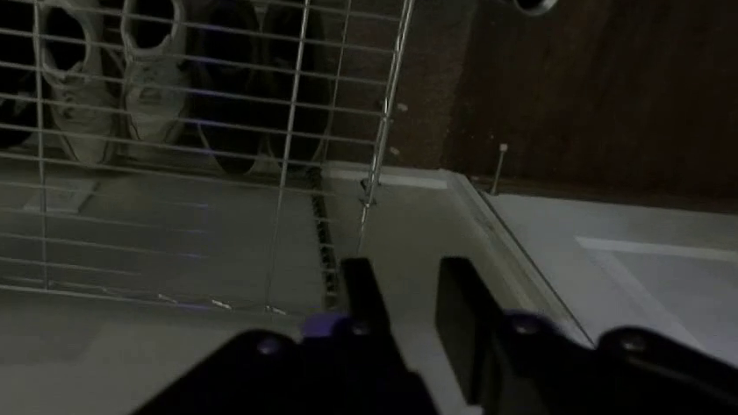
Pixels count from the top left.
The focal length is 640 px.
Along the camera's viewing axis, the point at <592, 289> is 1.00 m out.
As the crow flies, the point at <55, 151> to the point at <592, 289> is 0.88 m.
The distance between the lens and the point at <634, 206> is 1.42 m.
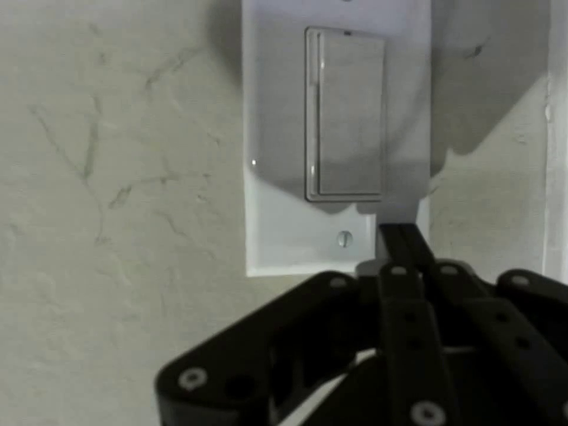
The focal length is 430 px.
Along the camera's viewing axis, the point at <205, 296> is 0.17 m out.
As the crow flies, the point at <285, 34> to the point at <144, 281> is 0.11 m.
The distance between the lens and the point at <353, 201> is 0.18 m.
